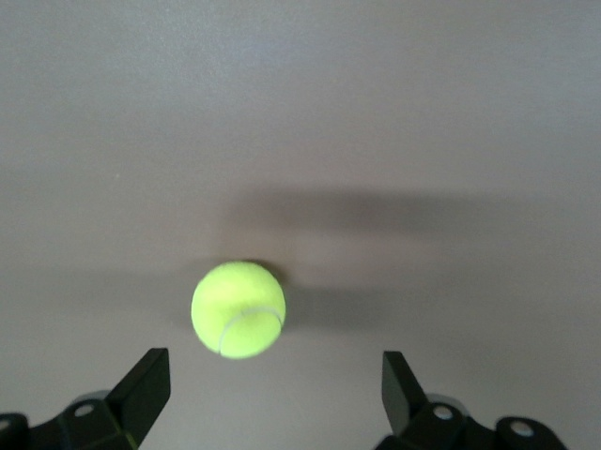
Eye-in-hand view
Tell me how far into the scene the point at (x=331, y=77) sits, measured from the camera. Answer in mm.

243

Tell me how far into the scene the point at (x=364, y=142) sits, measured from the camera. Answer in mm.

256

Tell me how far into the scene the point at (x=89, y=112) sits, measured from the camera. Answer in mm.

249

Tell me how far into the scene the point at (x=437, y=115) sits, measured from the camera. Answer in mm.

251

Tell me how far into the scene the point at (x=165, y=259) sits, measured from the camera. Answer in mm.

280

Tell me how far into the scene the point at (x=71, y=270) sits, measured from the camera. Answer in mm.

282

